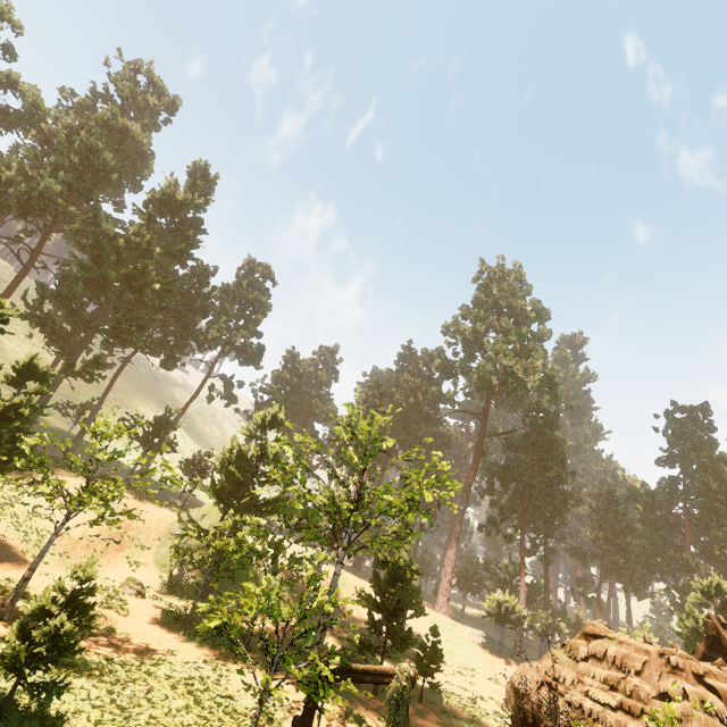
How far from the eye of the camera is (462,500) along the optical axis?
160 feet

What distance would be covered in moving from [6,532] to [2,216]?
1161 inches

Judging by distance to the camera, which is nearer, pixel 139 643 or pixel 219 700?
pixel 219 700

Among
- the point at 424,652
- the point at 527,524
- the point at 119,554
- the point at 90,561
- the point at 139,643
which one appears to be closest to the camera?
the point at 90,561

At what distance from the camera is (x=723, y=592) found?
91.8ft

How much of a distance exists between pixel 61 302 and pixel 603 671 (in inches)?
1635

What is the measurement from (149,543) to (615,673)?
2882cm

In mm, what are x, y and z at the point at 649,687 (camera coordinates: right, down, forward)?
(8596, 9758, 10938)

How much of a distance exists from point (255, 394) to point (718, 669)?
49.5 meters

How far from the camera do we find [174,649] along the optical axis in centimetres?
1641

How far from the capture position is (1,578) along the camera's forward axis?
51.5 feet

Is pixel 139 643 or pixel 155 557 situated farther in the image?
pixel 155 557

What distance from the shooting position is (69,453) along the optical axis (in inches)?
573

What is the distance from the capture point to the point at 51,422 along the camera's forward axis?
40.4 metres

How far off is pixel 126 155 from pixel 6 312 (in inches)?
1312

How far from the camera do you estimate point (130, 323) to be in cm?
3638

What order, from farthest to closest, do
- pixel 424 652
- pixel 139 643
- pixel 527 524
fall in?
pixel 527 524 → pixel 424 652 → pixel 139 643

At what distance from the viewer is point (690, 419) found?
173ft

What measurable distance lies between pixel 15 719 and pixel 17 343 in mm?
62203

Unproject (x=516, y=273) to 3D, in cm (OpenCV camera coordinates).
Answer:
(2543, -1503, 6050)

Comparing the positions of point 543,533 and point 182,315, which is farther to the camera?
point 543,533

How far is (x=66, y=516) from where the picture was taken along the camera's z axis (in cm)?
1428

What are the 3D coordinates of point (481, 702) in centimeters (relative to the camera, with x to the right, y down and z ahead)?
(759, 2189, 2347)
